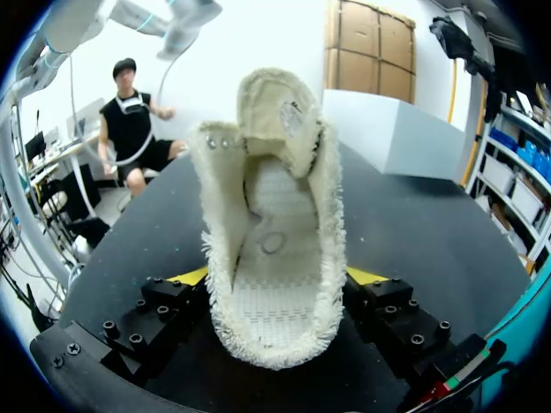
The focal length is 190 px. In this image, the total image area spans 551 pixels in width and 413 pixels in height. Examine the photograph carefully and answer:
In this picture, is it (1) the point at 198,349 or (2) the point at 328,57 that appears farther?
(2) the point at 328,57

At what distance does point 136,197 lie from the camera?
20.9cm

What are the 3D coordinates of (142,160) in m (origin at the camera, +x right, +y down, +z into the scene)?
(-0.964, -0.330, 1.076)

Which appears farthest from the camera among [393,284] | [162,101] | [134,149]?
[162,101]

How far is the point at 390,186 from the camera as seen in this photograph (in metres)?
0.266

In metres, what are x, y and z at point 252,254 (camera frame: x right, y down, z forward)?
(-0.017, 0.036, 0.136)

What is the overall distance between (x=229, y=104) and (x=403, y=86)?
1.450 metres

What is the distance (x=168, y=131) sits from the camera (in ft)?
4.600

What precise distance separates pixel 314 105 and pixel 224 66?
151.0 centimetres

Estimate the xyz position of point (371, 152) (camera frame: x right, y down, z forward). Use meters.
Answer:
(0.193, -0.109, 0.331)

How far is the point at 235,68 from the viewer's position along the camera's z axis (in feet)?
3.751

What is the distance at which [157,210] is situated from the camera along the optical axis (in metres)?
0.191

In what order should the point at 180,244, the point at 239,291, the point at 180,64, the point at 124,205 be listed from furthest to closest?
the point at 124,205 > the point at 180,64 > the point at 180,244 > the point at 239,291

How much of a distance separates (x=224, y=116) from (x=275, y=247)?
1510 mm

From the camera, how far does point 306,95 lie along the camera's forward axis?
0.115 metres

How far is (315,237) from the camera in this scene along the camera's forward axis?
0.490ft

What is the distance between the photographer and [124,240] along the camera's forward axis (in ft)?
0.479

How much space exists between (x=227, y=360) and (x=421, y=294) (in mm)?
155

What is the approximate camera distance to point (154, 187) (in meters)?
0.235

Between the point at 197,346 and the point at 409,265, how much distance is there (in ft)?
0.604

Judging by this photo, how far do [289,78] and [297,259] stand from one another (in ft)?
0.442

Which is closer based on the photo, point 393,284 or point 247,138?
point 393,284

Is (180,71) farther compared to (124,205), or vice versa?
(124,205)
